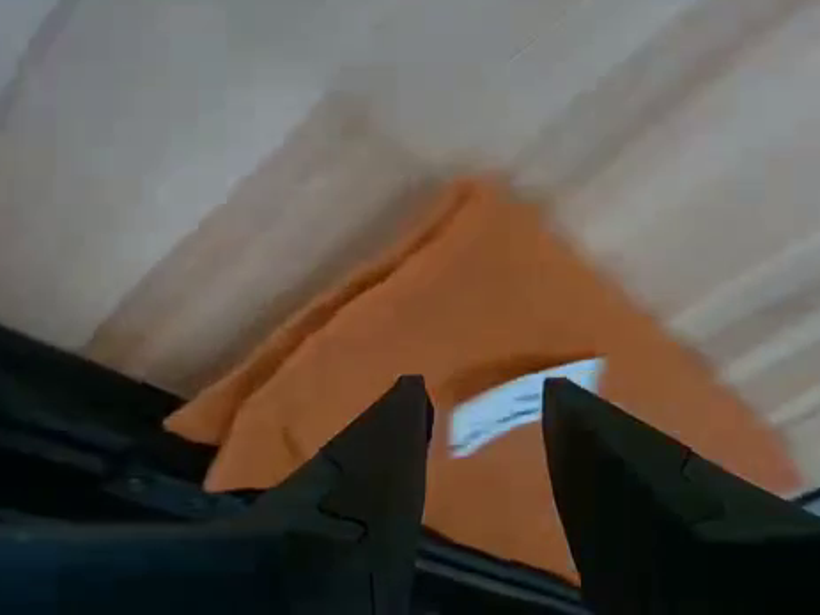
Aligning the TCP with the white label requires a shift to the right.
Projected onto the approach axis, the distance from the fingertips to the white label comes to 6.5 cm.
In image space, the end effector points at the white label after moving down.
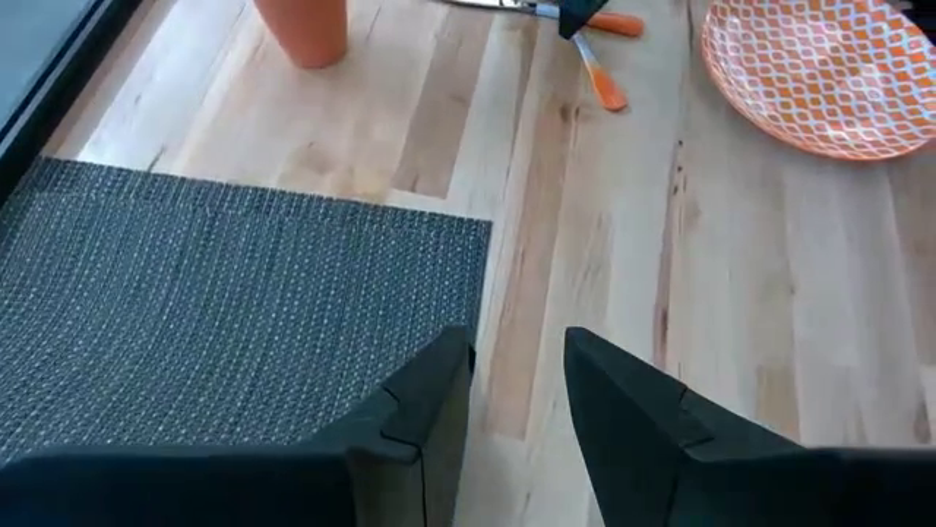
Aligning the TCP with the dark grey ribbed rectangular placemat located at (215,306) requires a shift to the left.
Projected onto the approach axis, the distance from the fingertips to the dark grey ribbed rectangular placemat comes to 19.5 cm.
